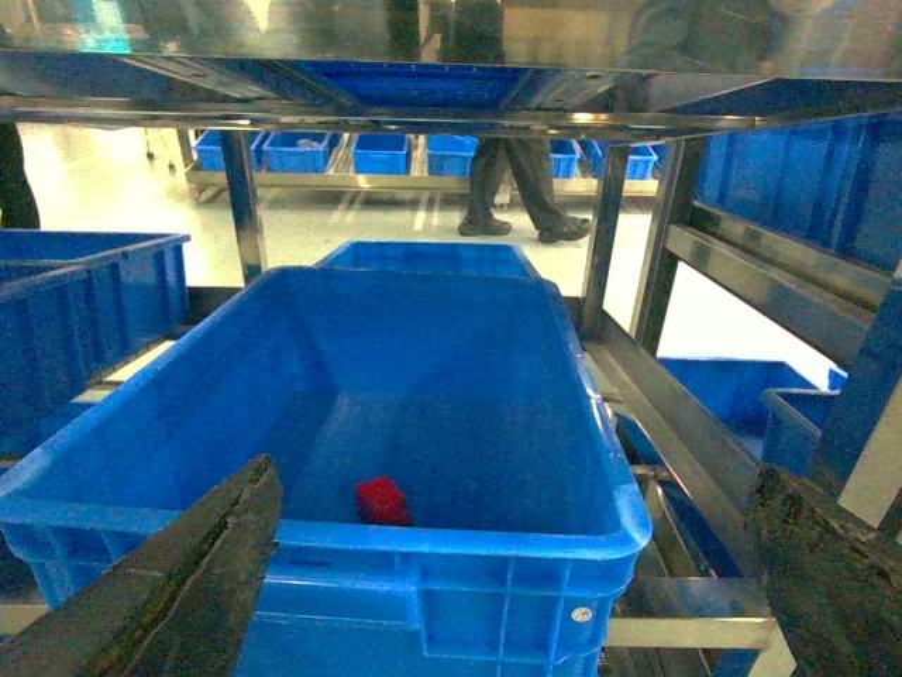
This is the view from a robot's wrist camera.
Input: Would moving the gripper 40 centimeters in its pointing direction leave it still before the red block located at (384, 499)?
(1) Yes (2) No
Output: 2
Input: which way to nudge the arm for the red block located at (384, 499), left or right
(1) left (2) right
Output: 1
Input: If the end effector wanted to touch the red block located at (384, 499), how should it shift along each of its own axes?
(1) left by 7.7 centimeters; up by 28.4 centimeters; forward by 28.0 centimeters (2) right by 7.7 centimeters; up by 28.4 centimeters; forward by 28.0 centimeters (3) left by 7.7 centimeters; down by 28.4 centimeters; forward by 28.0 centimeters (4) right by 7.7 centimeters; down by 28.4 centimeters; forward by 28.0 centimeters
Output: 3
